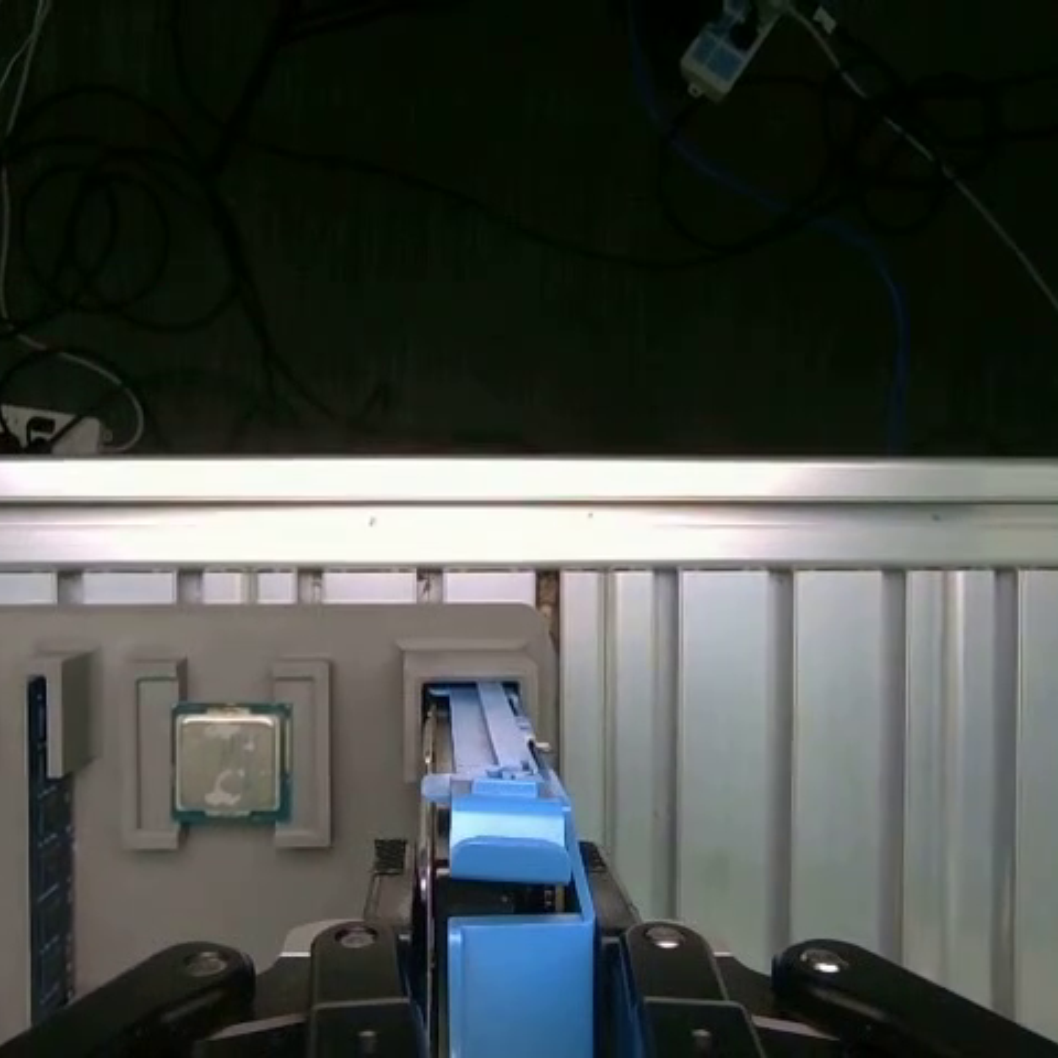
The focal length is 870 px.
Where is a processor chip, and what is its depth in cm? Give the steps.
Location: (228, 763)
Edges: (231, 704), (231, 821)
Size in pixels = 821 − 704 = 117 px
Physical size ≈ 3.7 cm
Depth = focal length × physical size ÷ size in pixels = 870 × 3.7 ÷ 117 = 27.5 cm
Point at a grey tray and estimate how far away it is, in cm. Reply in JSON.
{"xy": [329, 882], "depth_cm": 28.6}
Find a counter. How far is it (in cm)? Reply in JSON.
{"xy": [849, 726], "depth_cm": 30.0}
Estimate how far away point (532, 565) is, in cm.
29.6
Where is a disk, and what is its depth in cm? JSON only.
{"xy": [505, 970], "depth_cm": 11.9}
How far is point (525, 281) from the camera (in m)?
1.124
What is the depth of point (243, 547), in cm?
29.2
